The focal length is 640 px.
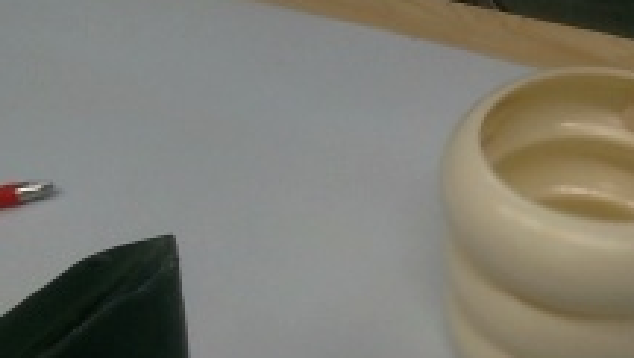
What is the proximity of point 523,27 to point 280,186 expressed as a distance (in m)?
0.249

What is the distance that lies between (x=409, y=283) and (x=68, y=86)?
29.0 centimetres

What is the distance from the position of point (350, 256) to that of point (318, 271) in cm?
1.7

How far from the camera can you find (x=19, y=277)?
0.329 m

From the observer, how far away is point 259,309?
11.33 inches

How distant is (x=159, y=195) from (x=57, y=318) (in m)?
0.295

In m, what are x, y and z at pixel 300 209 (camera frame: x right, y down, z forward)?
(-0.007, 0.016, 0.332)

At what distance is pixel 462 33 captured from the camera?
0.483 m

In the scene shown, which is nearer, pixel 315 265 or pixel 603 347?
pixel 603 347

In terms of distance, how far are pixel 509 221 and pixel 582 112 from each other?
0.077 metres

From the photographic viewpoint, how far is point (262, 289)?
0.297m

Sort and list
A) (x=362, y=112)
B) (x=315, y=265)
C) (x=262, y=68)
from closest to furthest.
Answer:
(x=315, y=265)
(x=362, y=112)
(x=262, y=68)

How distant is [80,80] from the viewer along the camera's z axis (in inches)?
18.39

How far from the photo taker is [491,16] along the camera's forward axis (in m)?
0.497

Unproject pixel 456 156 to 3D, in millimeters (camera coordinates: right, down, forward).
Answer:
(45, -7, 201)

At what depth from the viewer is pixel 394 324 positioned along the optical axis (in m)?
0.268

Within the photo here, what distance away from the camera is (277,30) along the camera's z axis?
1.586ft

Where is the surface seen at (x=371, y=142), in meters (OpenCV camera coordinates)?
(0.032, -0.021, 0.366)

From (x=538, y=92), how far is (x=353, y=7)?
335mm

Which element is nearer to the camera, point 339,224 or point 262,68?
point 339,224

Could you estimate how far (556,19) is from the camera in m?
1.702

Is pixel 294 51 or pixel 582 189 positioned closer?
pixel 582 189

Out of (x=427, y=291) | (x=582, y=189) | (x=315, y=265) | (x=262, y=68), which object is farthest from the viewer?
(x=262, y=68)
